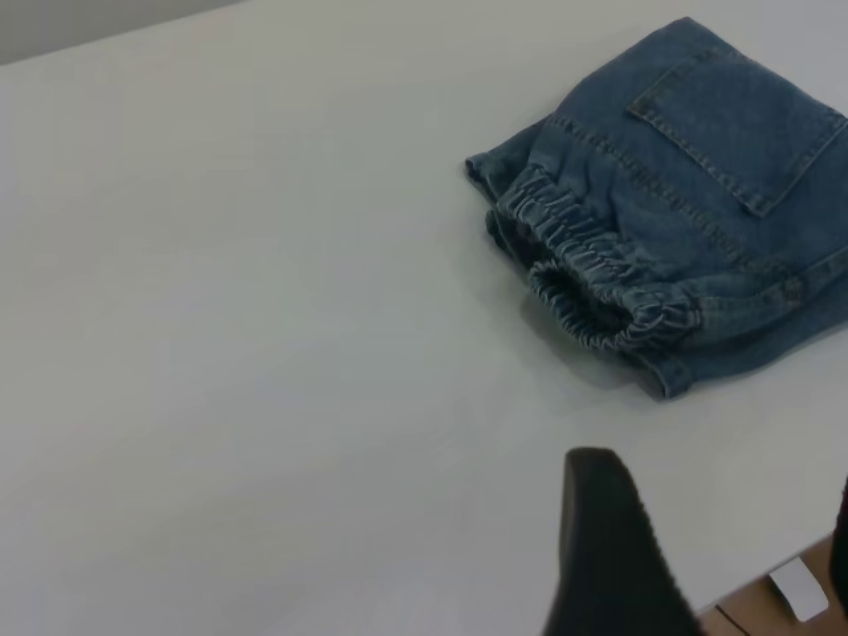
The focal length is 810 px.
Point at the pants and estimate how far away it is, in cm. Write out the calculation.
Position in the image: (690, 198)
Edges: (596, 72), (788, 351)
Apparent size = √((788 − 596)² + (351 − 72)²) = 339 px
Physical size ≈ 24.2 cm
Depth = focal length × physical size ÷ apparent size = 810 × 24.2 ÷ 339 = 57.8 cm
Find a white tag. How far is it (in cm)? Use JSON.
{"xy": [799, 590], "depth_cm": 101.5}
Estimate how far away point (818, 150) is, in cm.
55.6
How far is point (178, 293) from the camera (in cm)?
53.9
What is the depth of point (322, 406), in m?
0.50
